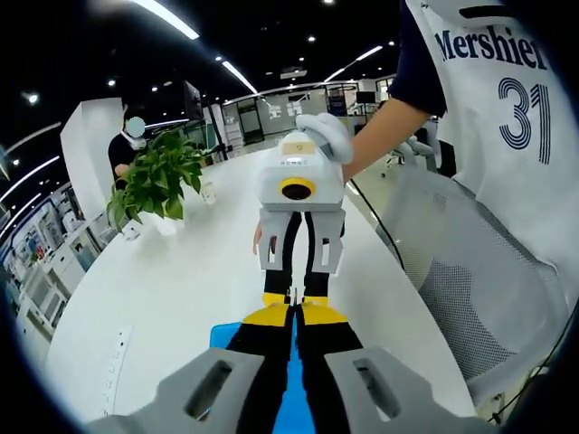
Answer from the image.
[request] Going by depth from the camera, is the spot at pixel (297, 178) the nearer one relative to the potted plant at (155, 181)? Yes or no?
[reply] yes
[request] What is the distance between the camera and the spot at pixel (405, 205)? Report lengths in m.
[reply] 0.344
[request] Assess if the spot at pixel (225, 131) is at a larger distance from the camera than the spot at pixel (222, 225). Yes or no?
[reply] yes
[request] depth of the spot at pixel (194, 218)
Report lengths in m.
[reply] 0.673
